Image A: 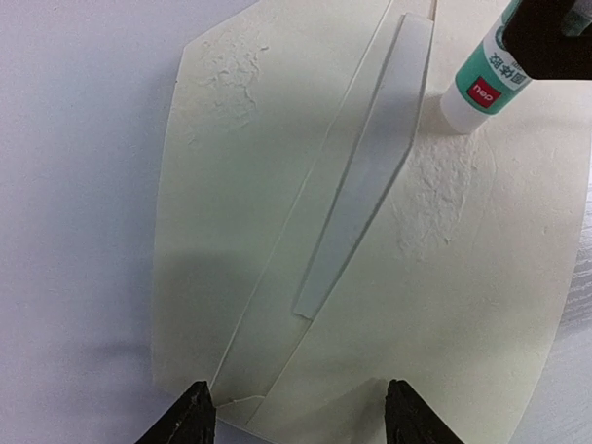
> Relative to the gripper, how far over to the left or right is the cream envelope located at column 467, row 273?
To be in line with the cream envelope located at column 467, row 273, the fingertips should slide 5.5cm to the right.
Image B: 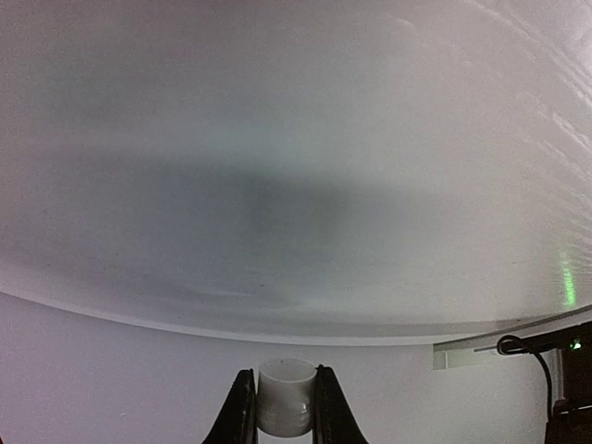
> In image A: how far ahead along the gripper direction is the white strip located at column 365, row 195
The forward offset of the white strip located at column 365, row 195 from the gripper's fingertips along the tool axis is 3.7cm.
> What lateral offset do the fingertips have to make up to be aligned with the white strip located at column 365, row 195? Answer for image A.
In the left-right direction, the white strip located at column 365, row 195 is displaced from the claw by 2.0cm to the right.
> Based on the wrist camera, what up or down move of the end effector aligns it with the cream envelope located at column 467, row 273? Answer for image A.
For the arm to point straight at the cream envelope located at column 467, row 273, its up/down shift in the gripper's own frame is 3.1cm up.
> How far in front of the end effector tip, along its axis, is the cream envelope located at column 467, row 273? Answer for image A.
Along the tool axis, the cream envelope located at column 467, row 273 sits beyond the tool tip by 2.3cm.
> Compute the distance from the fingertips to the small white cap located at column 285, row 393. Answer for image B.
The small white cap located at column 285, row 393 sits 2.8cm from the gripper's fingertips.
